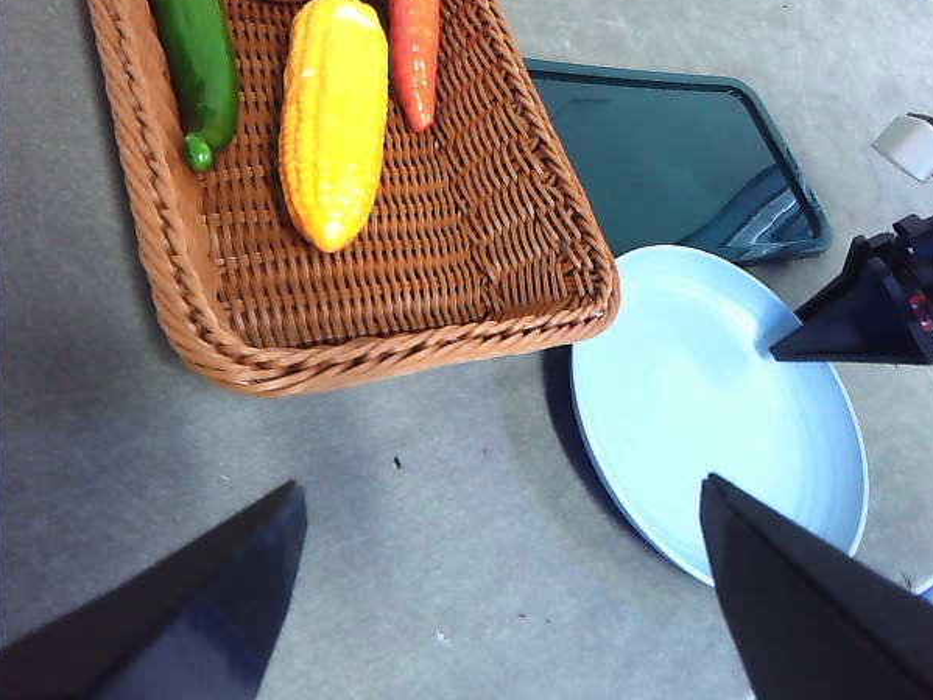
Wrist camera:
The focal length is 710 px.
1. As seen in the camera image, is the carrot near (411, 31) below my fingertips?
no
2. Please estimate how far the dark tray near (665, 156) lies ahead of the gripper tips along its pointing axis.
approx. 40.9 centimetres
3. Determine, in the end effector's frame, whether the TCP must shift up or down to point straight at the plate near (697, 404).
down
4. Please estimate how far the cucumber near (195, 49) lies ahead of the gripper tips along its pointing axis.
approx. 23.2 centimetres
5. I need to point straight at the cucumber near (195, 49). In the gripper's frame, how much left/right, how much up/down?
left: 13.8 centimetres, up: 7.6 centimetres
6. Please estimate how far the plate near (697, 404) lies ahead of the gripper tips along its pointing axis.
approx. 26.4 centimetres
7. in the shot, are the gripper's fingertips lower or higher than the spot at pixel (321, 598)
higher
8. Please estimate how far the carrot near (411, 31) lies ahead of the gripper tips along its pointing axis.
approx. 30.0 centimetres
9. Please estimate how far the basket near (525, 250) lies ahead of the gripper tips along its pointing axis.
approx. 23.9 centimetres
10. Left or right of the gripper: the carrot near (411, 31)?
left
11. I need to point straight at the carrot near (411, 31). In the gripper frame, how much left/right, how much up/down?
left: 5.0 centimetres, up: 8.6 centimetres
